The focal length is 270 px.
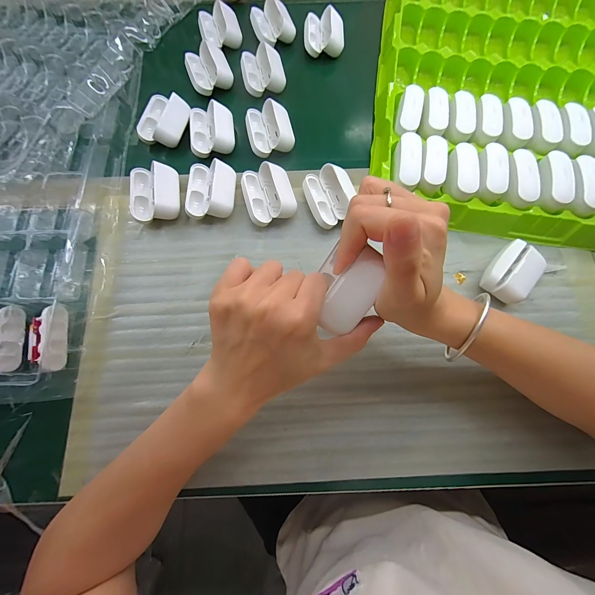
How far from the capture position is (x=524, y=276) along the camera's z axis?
10.41 inches

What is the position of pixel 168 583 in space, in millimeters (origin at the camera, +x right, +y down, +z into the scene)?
(-402, 890, 829)

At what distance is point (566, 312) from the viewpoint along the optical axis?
0.903 feet

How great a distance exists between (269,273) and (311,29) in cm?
40.9

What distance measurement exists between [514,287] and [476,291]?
32 millimetres

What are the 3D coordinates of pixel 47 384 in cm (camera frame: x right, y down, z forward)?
(-21.9, 7.6, 23.4)

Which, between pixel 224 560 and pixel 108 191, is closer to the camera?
pixel 108 191

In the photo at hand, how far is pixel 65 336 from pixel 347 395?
0.287 metres

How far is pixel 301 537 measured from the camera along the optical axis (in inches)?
13.70

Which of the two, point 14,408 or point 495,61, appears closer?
point 14,408

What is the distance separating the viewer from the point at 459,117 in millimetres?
299

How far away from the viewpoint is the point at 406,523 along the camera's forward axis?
0.262m

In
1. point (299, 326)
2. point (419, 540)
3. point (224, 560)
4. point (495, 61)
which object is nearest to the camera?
point (299, 326)

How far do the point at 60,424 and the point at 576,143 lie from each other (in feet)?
1.981

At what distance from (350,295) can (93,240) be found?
0.983 ft

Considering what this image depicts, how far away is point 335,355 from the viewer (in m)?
0.182

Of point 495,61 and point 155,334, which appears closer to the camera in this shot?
point 155,334

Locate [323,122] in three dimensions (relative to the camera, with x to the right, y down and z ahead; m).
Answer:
(0.035, -0.236, 0.359)

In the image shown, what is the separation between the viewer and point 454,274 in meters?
0.289

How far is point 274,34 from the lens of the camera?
1.226ft

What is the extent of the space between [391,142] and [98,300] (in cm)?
36.3

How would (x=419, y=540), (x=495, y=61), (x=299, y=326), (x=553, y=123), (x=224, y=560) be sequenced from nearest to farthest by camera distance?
1. (x=299, y=326)
2. (x=419, y=540)
3. (x=553, y=123)
4. (x=495, y=61)
5. (x=224, y=560)

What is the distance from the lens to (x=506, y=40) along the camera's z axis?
14.44 inches
